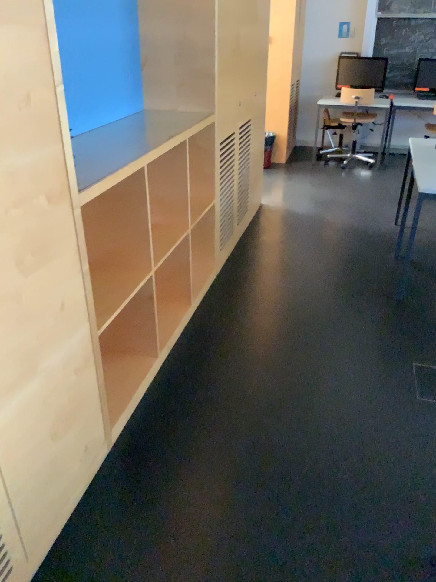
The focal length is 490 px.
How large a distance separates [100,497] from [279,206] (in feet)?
11.2

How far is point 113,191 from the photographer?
206 cm

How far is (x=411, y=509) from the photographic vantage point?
175cm

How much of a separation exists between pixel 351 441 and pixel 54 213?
148 cm

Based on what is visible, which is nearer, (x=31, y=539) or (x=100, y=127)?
(x=31, y=539)

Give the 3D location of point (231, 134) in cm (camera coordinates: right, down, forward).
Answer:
(10, -106, 341)

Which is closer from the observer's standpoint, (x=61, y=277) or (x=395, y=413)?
(x=61, y=277)

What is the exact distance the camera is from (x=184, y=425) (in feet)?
6.93

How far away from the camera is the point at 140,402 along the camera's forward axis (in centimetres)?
222

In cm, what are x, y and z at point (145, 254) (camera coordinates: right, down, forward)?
(-35, -15, 236)

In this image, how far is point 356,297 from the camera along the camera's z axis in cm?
311

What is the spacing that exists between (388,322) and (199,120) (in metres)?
1.64

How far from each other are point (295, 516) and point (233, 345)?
1065 mm

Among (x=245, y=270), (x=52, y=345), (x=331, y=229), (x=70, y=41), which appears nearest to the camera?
(x=52, y=345)

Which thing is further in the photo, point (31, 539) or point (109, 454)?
point (109, 454)

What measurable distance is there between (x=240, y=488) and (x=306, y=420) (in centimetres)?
47

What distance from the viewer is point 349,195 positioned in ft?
16.3

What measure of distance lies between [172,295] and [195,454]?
3.47ft

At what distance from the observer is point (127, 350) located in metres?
2.43

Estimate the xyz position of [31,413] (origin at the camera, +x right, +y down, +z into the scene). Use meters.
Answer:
(-0.54, 0.37, 1.41)

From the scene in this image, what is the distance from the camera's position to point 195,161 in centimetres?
301

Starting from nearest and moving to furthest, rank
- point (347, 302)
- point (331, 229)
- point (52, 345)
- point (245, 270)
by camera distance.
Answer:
1. point (52, 345)
2. point (347, 302)
3. point (245, 270)
4. point (331, 229)

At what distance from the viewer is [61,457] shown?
63.2 inches
